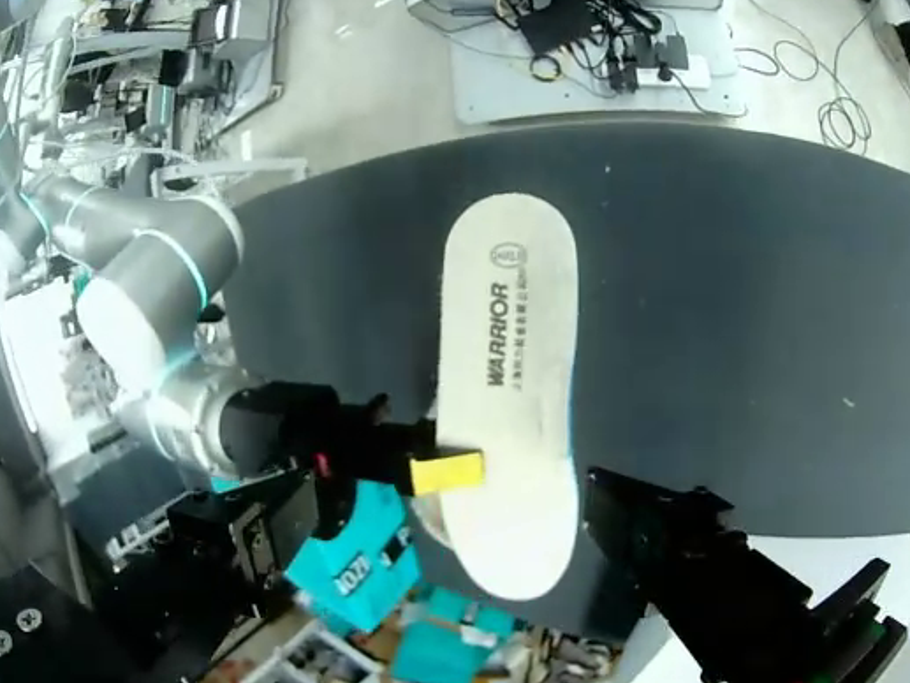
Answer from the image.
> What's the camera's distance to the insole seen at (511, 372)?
Approximately 18.2 cm.
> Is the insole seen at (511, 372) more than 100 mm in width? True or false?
false
